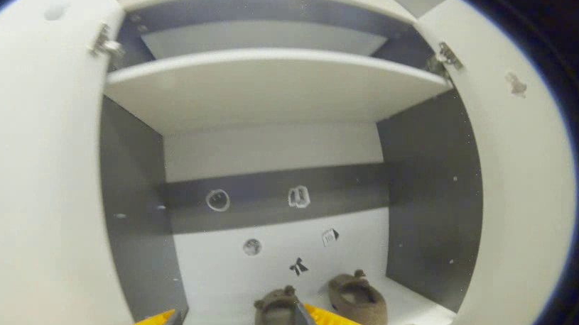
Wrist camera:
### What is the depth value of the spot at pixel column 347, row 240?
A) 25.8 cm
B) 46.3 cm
B

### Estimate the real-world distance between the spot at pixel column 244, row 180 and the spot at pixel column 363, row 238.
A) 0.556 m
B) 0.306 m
B

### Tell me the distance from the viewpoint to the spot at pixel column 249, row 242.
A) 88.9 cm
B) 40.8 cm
B

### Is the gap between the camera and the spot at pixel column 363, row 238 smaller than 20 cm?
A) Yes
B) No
B

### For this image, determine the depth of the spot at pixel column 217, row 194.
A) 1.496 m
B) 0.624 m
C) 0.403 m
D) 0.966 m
C

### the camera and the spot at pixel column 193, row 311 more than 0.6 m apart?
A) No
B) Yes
A

